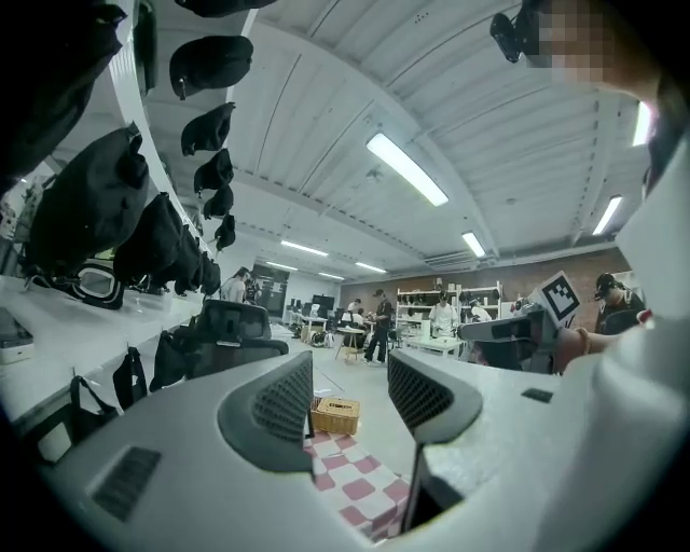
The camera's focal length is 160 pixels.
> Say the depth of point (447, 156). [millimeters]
1424 millimeters.
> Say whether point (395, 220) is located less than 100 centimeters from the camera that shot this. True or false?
False.
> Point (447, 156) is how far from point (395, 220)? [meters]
1.571 meters.
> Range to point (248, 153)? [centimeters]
163.9 centimeters.
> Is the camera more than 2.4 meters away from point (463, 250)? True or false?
True.
